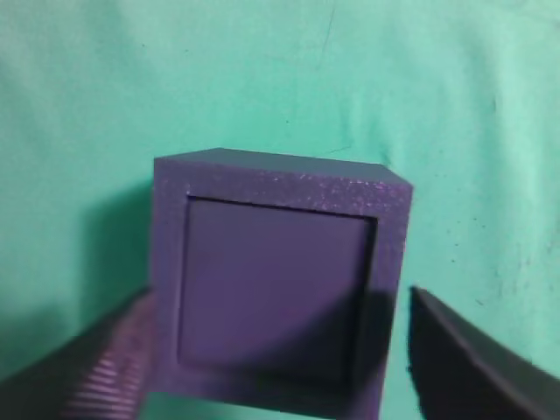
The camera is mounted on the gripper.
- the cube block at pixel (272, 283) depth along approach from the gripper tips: 0.8 in.
